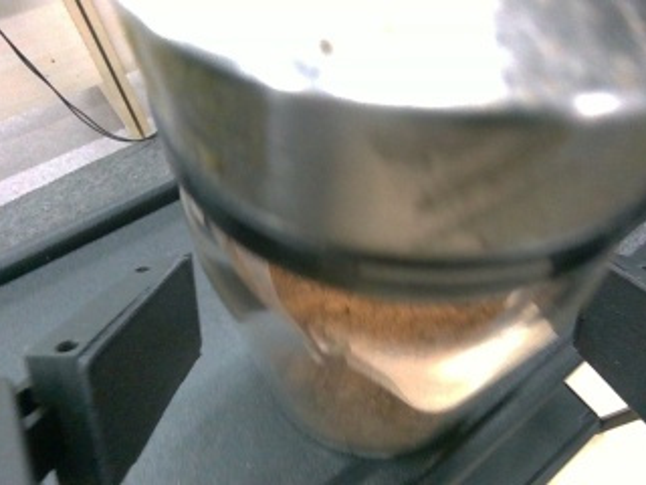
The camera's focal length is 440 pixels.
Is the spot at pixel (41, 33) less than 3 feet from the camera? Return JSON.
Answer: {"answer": false}
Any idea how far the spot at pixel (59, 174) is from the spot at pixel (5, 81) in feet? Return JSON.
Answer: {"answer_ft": 1.2}
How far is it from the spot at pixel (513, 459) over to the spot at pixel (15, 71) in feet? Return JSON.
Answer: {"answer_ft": 5.9}
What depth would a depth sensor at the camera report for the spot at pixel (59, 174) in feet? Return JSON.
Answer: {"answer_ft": 4.9}
